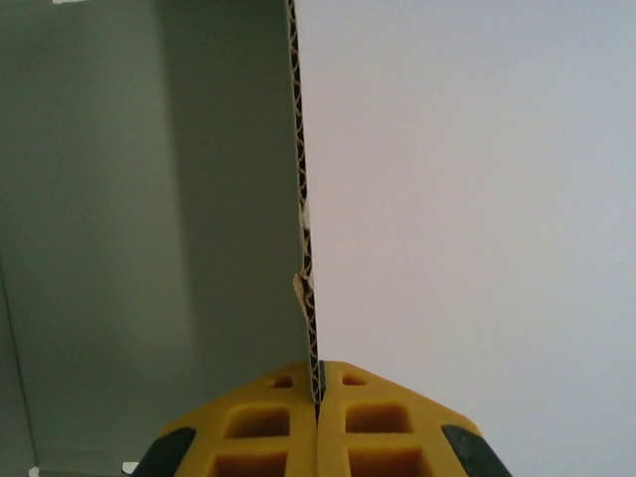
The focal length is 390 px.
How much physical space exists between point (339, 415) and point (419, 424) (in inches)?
0.54

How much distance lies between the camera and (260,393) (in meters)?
0.08

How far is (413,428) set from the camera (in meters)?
0.06

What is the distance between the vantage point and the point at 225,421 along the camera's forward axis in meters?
0.07

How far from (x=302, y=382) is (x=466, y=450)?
0.04 m

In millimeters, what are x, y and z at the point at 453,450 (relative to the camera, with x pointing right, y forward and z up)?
(20, 56, -31)

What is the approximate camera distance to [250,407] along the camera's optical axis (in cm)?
7.2

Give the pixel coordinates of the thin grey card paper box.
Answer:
(149,199)

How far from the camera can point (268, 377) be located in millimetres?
82

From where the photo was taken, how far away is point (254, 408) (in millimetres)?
72

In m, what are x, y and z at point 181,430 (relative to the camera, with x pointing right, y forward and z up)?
(-0.023, 0.063, -0.032)

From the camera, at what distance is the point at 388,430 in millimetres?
73

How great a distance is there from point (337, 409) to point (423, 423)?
15mm

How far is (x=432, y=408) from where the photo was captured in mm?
69
